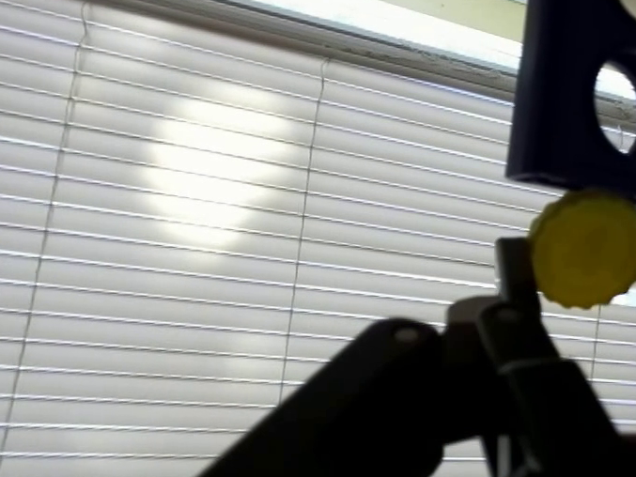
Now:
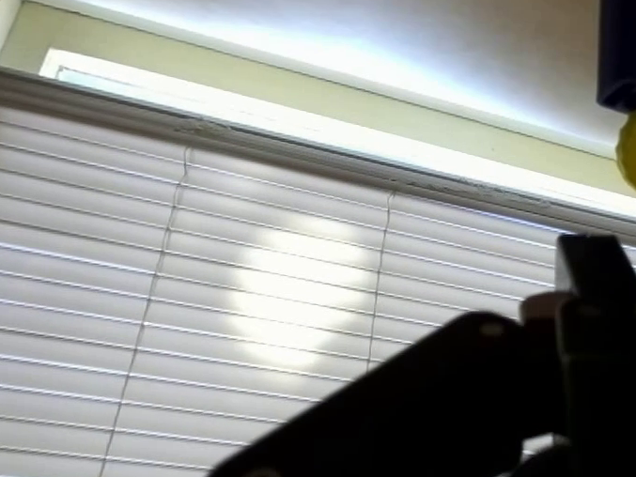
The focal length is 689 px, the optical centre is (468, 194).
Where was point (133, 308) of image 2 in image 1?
[39, 187]
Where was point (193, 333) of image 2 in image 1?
[108, 213]
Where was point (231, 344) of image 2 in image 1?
[151, 224]
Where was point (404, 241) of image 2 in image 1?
[339, 114]
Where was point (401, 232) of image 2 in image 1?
[336, 103]
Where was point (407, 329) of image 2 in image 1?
[342, 207]
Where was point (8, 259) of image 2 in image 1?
out of view
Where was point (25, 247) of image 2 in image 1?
out of view
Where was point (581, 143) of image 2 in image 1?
hidden
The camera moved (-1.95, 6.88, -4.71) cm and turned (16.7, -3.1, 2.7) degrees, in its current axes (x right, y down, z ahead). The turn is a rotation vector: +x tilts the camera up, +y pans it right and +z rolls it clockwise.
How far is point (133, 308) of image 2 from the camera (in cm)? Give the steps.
Same point in image 1: (39, 187)
Lens distortion: small
With the camera's turn undone = (39, 187) rotated by (-16.7, 3.1, -2.7) degrees = (77, 410)
Shift in y = 410 − 308 = 102 px
Pixels from centre = 410 − 194 = 216 px
Depth = (focal length × move down − pixels from centre × move ahead) ÷ shift = (689 × 6.88 − 216 × (-4.71)) ÷ 102 = (4740.32 − (-1017.36)) ÷ 102 = 5757.68 ÷ 102 = 56.4 cm
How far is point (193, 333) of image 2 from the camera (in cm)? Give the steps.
Same point in image 1: (108, 213)
Lens distortion: small
With the camera's turn undone = (108, 213) rotated by (-16.7, 3.1, -2.7) degrees = (142, 435)
Shift in y = 435 − 333 = 102 px
Pixels from centre = 435 − 194 = 241 px
Depth = (focal length × move down − pixels from centre × move ahead) ÷ shift = (689 × 6.88 − 241 × (-4.71)) ÷ 102 = (4740.32 − (-1135.11)) ÷ 102 = 5875.43 ÷ 102 = 57.6 cm
